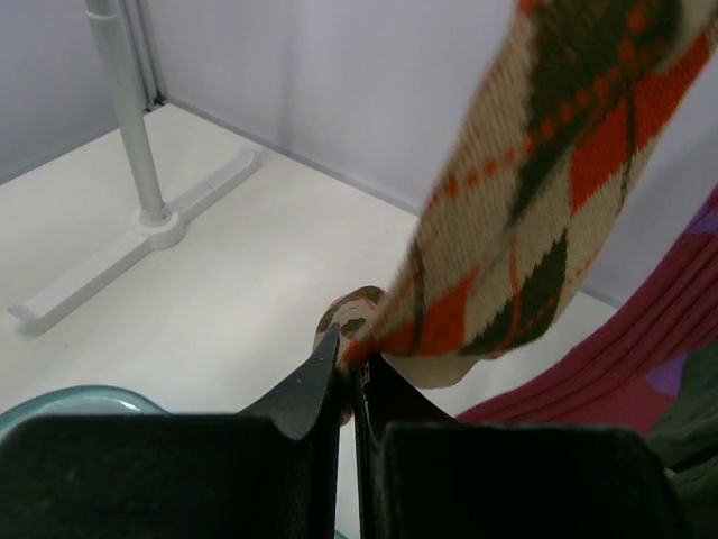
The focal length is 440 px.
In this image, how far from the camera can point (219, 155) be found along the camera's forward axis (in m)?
0.665

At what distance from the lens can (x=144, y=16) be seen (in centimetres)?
68.4

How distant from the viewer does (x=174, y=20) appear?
67.1cm

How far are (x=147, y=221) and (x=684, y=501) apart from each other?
22.05 inches

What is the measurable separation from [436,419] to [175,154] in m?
0.674

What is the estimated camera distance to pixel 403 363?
14.0 centimetres

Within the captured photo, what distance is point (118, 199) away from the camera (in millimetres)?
574

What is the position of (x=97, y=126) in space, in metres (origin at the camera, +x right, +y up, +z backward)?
(-0.432, 0.242, -0.718)

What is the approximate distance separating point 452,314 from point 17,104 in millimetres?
732

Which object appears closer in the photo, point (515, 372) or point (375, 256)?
point (515, 372)

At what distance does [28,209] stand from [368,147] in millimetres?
449

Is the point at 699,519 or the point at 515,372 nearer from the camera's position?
the point at 699,519

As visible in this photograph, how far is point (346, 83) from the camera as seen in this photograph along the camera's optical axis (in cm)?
59.3

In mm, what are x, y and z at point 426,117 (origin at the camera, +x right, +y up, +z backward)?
(88, 201, -565)

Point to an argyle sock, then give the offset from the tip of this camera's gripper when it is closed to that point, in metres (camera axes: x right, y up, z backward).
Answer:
[528,225], offset (0.050, 0.033, 0.029)

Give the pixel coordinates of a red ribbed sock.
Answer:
[605, 372]

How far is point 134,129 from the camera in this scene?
0.425m

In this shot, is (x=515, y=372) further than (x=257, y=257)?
No

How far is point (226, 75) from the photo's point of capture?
688 millimetres
